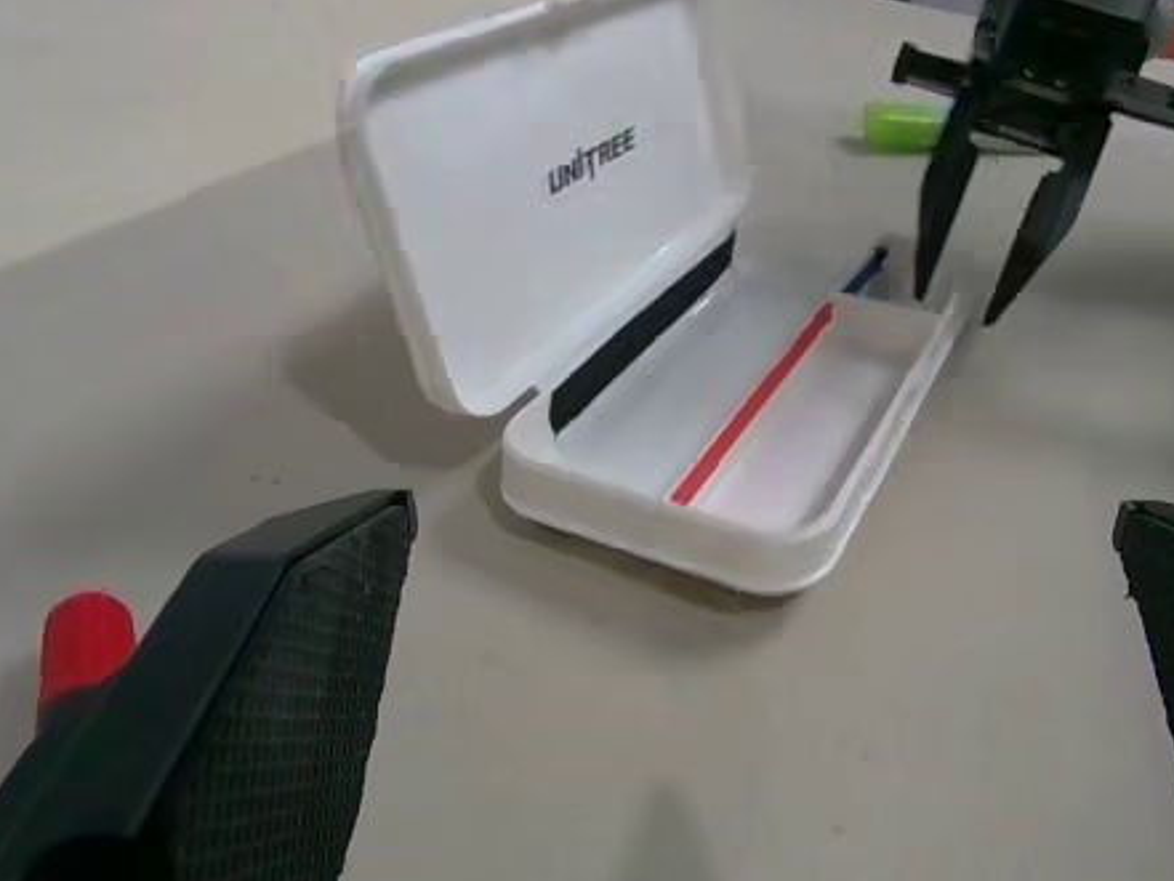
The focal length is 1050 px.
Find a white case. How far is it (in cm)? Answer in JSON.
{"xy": [523, 256], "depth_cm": 27.8}
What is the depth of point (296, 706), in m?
0.073
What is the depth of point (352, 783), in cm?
8.4
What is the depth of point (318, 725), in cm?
7.7
